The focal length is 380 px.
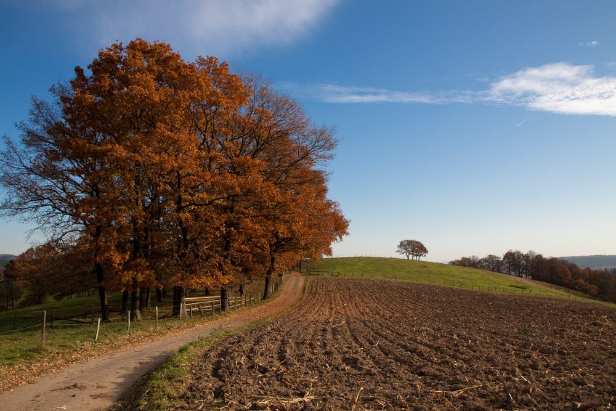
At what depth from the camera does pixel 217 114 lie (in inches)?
902

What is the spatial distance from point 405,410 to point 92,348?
11393 millimetres

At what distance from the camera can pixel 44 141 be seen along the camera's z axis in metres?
20.2

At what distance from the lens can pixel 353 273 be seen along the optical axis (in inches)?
2864

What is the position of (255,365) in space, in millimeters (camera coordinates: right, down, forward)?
(-1427, 4375, 10305)

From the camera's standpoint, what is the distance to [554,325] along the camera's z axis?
1964 cm

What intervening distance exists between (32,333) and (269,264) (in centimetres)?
1790

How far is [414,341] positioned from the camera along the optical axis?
1423 cm

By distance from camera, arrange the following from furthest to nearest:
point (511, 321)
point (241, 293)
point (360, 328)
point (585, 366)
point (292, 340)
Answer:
point (241, 293)
point (511, 321)
point (360, 328)
point (292, 340)
point (585, 366)

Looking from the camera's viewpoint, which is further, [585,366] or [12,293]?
[12,293]

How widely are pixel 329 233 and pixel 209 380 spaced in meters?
28.8

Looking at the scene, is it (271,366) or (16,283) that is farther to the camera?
(16,283)

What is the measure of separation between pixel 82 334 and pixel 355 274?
195 ft

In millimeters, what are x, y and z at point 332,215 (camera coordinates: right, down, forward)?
(2386, 1001, 35938)

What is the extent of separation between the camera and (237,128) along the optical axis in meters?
25.7

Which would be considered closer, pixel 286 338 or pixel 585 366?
pixel 585 366

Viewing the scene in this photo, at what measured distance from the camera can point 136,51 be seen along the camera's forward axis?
2033 cm

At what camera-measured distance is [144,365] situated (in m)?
11.4

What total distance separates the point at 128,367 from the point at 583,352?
14.2 meters

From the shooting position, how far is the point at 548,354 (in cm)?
1206

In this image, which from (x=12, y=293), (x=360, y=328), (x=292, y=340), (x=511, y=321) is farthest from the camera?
(x=12, y=293)

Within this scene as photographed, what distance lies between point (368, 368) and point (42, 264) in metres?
29.8

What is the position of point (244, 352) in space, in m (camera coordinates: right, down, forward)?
(-1.96, 4.54, 11.58)
